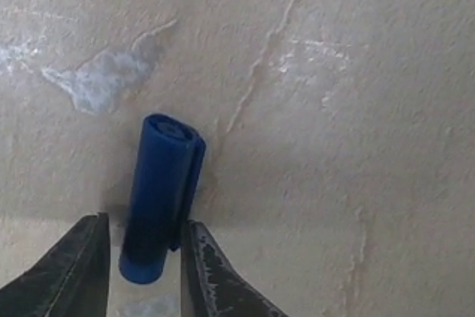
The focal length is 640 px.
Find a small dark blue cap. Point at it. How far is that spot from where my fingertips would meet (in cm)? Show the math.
Where the fingertips would meet: at (142, 232), depth ≈ 14.8 cm
Small dark blue cap: at (174, 147), depth ≈ 13.7 cm
Forward = object depth - fingertip depth = 13.7 - 14.8 = -1.1 cm
Right of the fingertips ≈ 0.7 cm
Down from the fingertips ≈ -2.0 cm
Straight-line distance = √(forward² + right² + down²) = √((-1.1)² + 0.7² + (-2.0)²) = 2.4 cm
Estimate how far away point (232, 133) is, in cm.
14.3
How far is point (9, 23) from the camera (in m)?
0.13
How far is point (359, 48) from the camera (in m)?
0.13
